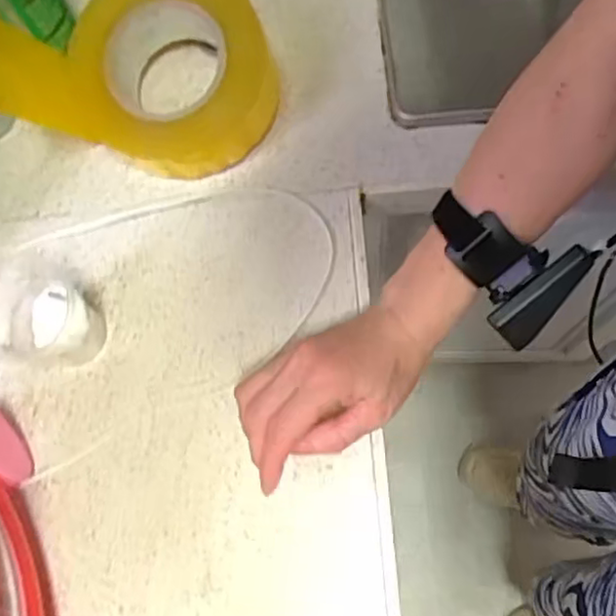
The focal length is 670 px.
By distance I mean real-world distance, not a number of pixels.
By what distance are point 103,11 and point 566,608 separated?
72.6 cm

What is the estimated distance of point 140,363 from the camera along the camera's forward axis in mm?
480

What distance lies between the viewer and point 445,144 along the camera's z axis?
51.8cm

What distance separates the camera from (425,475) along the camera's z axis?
1.228 metres

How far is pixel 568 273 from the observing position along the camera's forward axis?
393 mm

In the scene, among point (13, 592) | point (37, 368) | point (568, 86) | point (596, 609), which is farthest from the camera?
point (596, 609)

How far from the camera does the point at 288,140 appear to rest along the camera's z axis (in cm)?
52.8

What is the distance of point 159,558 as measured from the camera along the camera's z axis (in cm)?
43.8

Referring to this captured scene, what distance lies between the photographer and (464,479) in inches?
48.50

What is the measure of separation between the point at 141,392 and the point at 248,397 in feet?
0.329

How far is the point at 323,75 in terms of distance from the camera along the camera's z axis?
54.7cm

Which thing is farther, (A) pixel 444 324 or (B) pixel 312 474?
(B) pixel 312 474

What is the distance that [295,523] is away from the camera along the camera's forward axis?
1.437 feet

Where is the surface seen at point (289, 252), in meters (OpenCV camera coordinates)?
(-0.013, -0.040, 0.500)

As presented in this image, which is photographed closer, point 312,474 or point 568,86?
point 568,86

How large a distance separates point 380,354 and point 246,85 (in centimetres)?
22.4

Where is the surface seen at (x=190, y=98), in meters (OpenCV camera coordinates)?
(-0.091, -0.163, 0.549)

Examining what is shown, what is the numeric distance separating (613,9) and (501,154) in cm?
8.8

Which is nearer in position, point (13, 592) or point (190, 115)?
point (13, 592)

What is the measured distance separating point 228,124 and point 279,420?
0.232 meters

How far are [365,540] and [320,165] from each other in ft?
0.908

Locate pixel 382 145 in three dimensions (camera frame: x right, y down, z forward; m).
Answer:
(0.058, -0.125, 0.527)

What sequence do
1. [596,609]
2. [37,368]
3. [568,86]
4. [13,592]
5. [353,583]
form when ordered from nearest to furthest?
[568,86] → [13,592] → [353,583] → [37,368] → [596,609]
